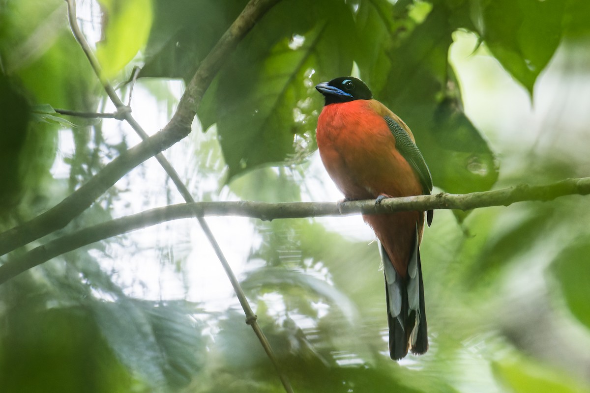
**Question:** When you look at this picture and think about how far things are from the camera, which would you say is nearer, the bird located at 381,175 or point 562,13?
**Answer:** Point 562,13

**Question:** Where along the depth axis is point 480,277, counting from the camera? Roughly is fine.
**Answer:** 601 mm

**Question:** Camera-to-point 583,67 range? Roughly is fine.
**Answer:** 539 mm

**Question:** What's the depth to point 250,145? Roughly is fine.
**Answer:** 577 mm

**Question:** The bird located at 381,175 is how far from point 250,145? Roughly is fine.
**Answer:** 173 mm

